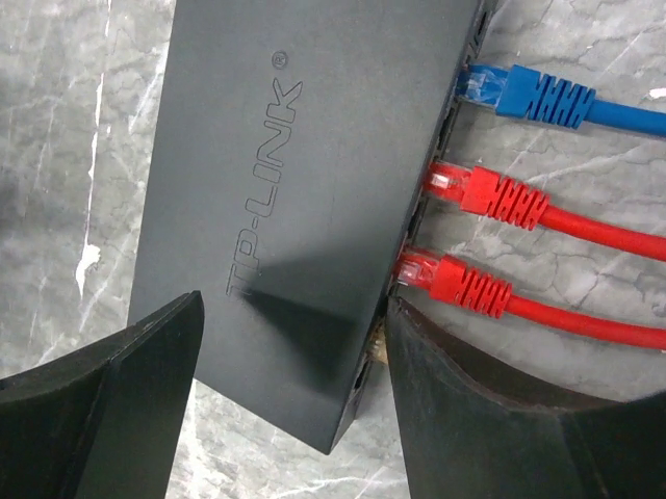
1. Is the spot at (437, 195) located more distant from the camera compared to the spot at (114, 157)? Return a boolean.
false
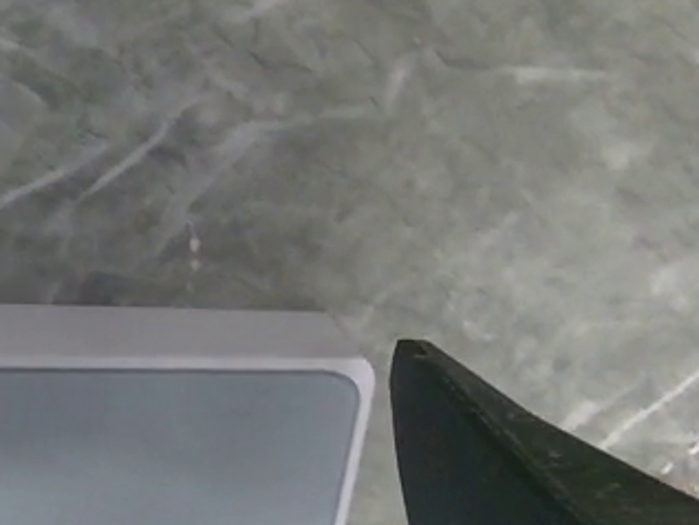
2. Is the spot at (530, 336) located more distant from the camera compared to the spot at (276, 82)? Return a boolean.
true
